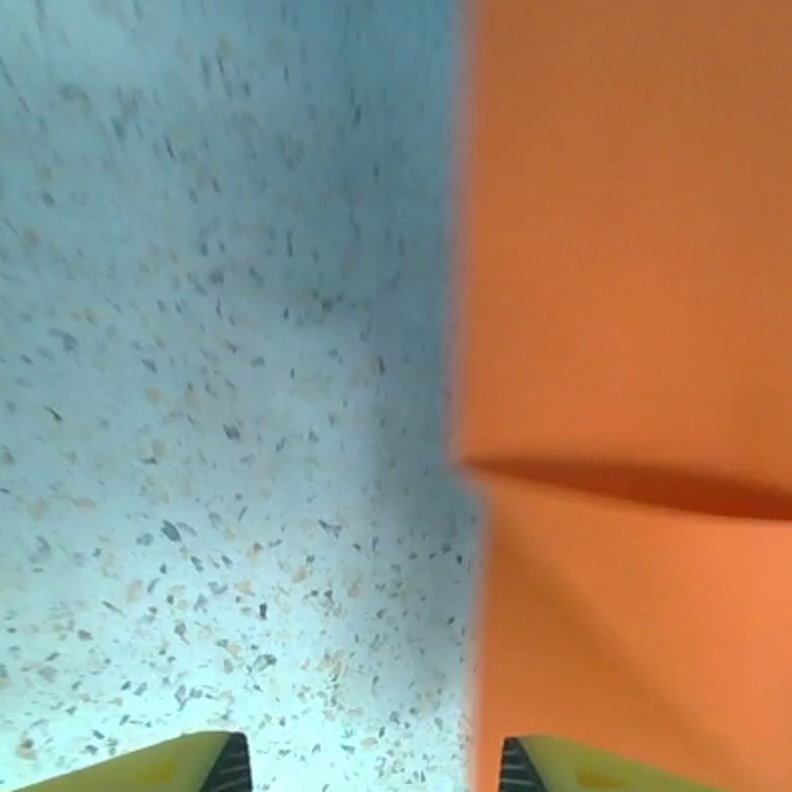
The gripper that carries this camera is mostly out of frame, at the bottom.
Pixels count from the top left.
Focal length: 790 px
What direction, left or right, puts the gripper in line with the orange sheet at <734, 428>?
right

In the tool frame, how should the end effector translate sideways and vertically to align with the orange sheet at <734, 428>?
0.056 m to the right, then 0.025 m up

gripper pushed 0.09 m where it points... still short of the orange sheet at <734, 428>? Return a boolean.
false

